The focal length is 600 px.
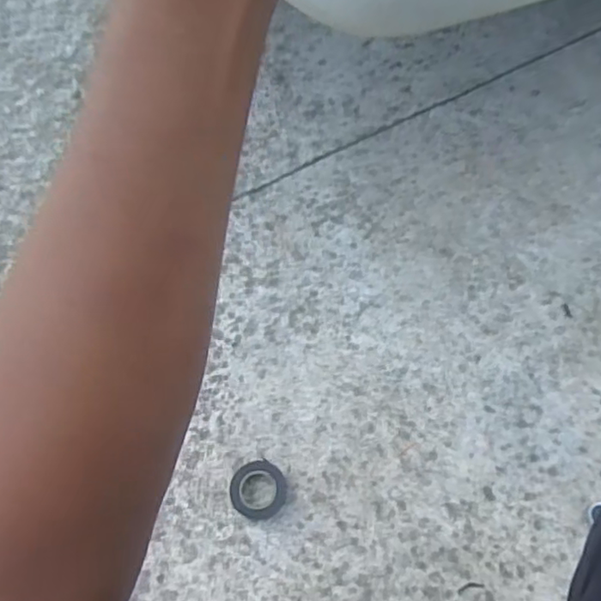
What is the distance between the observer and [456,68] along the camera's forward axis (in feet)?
2.915

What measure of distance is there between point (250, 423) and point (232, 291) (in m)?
0.162

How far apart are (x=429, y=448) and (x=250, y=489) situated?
0.199 metres

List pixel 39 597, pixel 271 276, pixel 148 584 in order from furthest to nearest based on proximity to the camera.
pixel 271 276 > pixel 148 584 > pixel 39 597

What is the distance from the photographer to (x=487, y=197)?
775 millimetres

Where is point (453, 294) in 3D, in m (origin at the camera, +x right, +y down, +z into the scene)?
(0.182, -0.008, 0.708)

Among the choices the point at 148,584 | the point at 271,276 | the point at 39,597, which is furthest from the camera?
the point at 271,276

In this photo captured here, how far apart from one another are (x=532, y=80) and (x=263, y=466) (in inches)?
26.26

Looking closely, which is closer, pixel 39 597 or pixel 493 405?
pixel 39 597

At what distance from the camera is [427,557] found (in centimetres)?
61.1

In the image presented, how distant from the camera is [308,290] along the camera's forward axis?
2.433 feet

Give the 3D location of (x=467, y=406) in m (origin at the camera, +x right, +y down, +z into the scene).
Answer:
(0.184, 0.117, 0.653)

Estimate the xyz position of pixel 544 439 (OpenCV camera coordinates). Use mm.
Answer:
(261, 148, 631)

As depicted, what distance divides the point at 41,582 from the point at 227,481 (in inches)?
18.07

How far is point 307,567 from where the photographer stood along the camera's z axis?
61.9 centimetres

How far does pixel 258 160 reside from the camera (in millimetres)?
809

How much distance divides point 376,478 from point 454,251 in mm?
287

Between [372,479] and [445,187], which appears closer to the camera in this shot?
[372,479]

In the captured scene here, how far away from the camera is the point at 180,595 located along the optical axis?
2.011ft

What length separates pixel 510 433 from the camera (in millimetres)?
639

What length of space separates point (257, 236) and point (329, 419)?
0.817 ft

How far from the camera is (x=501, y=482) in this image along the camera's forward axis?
0.618 metres
